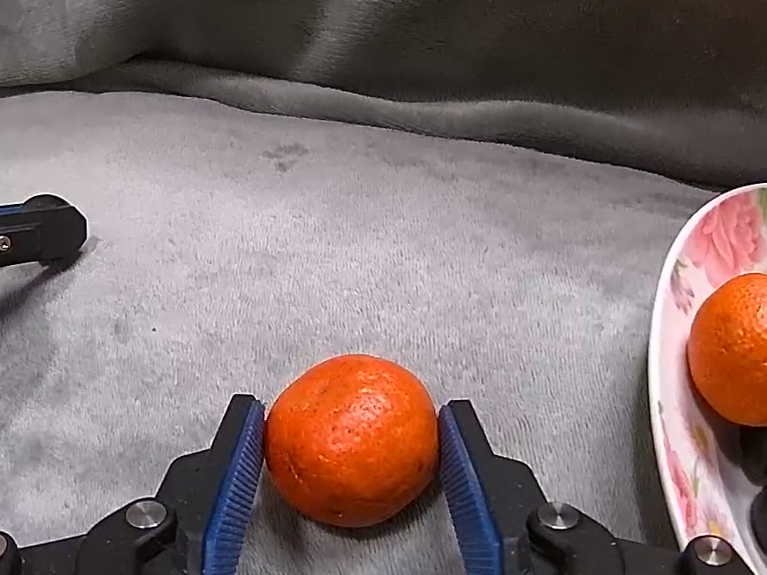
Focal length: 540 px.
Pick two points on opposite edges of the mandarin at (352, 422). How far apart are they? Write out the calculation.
True size ≈ 3.9 cm
Edges: (352, 354), (352, 529)
Apparent size = 529 - 354 = 175 px
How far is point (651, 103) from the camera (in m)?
0.187
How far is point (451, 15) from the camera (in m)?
0.191
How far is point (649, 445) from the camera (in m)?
0.123
